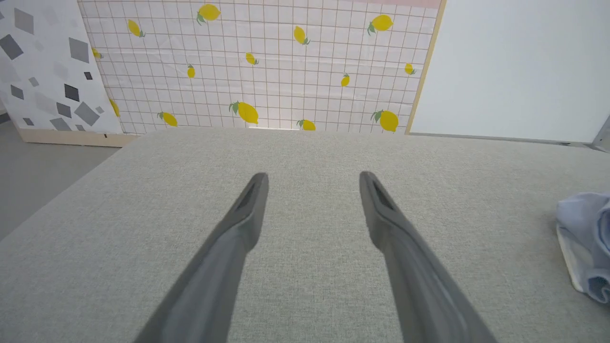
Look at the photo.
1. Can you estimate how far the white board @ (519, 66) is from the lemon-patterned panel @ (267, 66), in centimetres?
~105.7 cm.
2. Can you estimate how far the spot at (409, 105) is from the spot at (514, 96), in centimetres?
~55.4 cm.
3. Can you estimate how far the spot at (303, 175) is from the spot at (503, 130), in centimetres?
~127.1 cm.
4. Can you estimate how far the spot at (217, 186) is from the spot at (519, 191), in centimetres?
~40.3 cm.
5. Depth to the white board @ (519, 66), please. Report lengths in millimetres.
~949 mm.
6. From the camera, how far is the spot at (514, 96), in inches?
~40.1 in.
